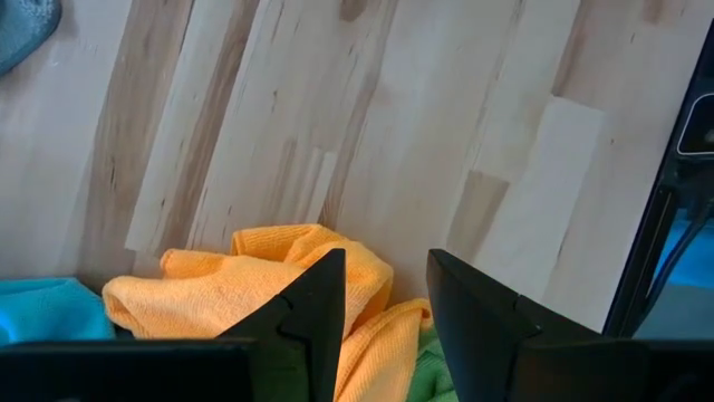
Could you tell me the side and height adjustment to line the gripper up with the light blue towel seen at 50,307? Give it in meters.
Left 0.219 metres, down 0.093 metres.
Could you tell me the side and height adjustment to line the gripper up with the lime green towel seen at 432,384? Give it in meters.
Right 0.041 metres, down 0.150 metres.
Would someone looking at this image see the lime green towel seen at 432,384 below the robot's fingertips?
Yes.
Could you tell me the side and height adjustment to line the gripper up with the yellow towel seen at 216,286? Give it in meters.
Left 0.094 metres, down 0.062 metres.
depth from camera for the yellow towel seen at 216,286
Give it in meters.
About 0.211 metres.
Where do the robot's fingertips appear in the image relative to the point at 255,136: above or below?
Below.
